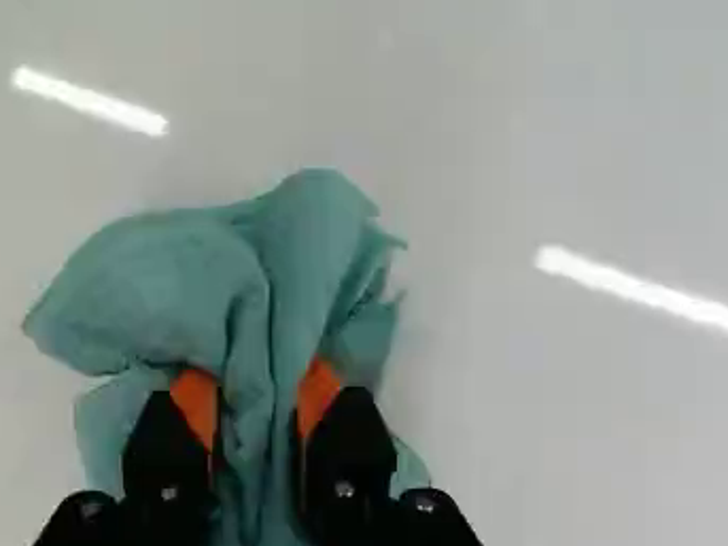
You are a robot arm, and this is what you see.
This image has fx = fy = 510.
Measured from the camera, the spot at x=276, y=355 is 6.2 in away.
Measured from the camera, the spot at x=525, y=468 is 10.7 in away.
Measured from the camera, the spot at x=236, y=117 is 10.9 in away.
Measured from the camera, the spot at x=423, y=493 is 5.1 in away.
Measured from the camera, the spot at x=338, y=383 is 6.3 in away.
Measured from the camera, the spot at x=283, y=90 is 11.3 in away.
